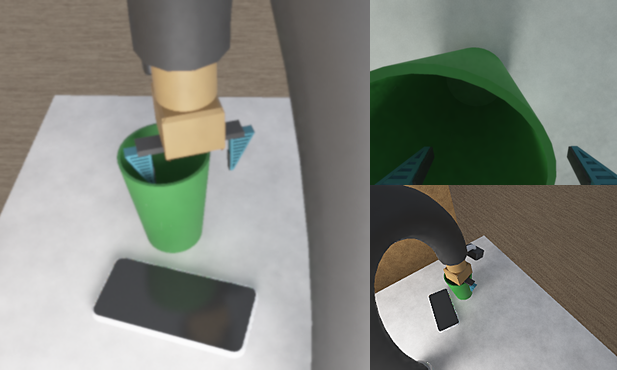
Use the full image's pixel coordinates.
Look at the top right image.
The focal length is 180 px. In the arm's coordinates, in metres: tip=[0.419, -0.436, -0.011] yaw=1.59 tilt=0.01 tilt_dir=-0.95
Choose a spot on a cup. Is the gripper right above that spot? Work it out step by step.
Cup: pixel (457, 122)
Spot straight below the gripper: (499, 90)
Offset right in the image ≈ -0.036 m
Offset up in the image ≈ -0.016 m
Image right, in the arm's axes = (cos(yaw), sin(yaw)) = (cos(1.59), sin(1.59)) = (-0.019, 1.000)
Image up, in the arm's axes = (-sin(yaw), cos(yaw)) = (-1.000, -0.019)
Move = offset right × image right + offset up × image up = -0.036 × (-0.019, 1.000) + (-0.016) × (-1.000, -0.019) = (0.017, -0.036) m
New position = tip + move = (0.419, -0.436) + (0.017, -0.036) = (0.436, -0.472) m
Distance to move = √(0.017² + (-0.036)²) = 0.040 m
Lined up (within 0.02 m)? 0.040 ≥ 0.02, so no
